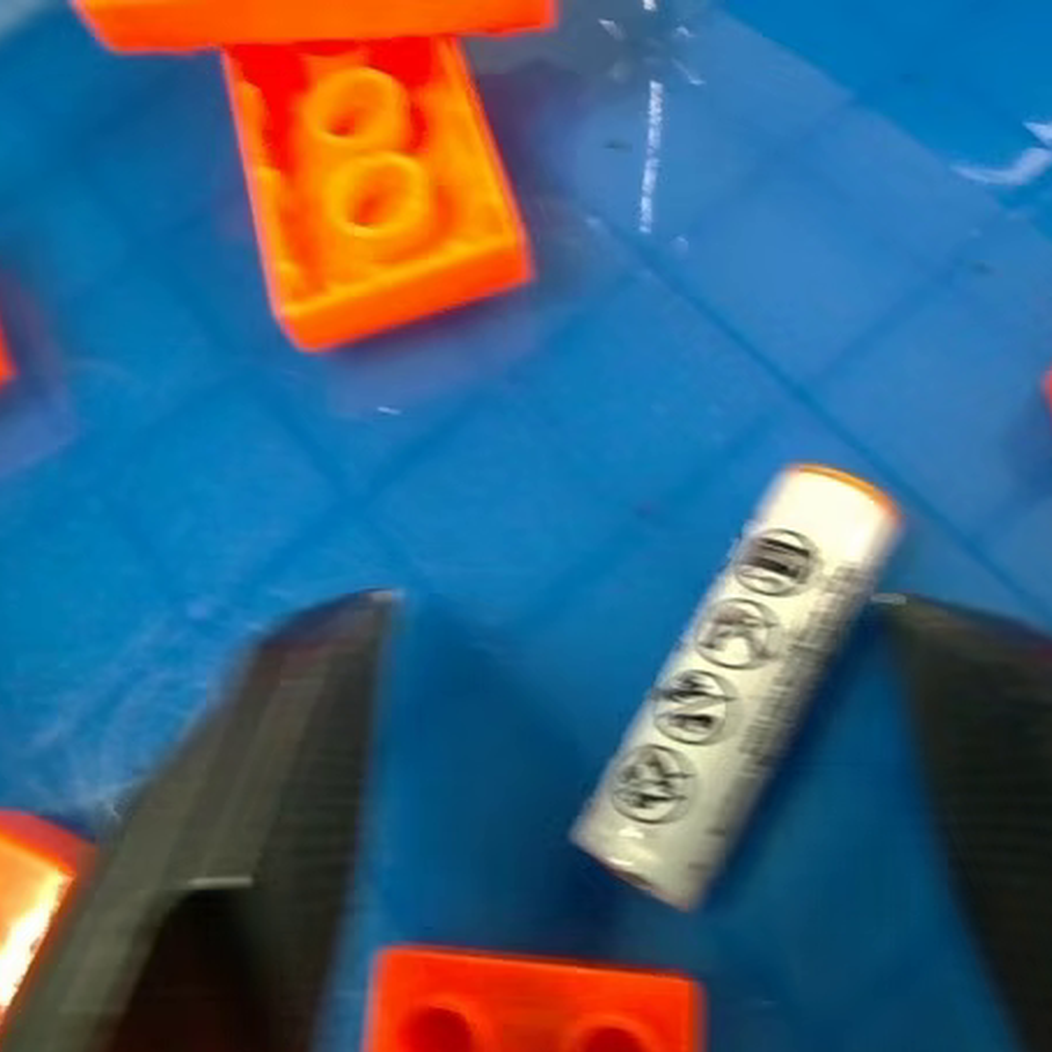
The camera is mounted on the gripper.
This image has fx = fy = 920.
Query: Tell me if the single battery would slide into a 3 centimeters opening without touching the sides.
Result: yep
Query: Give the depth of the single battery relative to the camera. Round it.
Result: about 10 centimeters
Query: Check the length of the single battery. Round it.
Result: about 5 centimeters
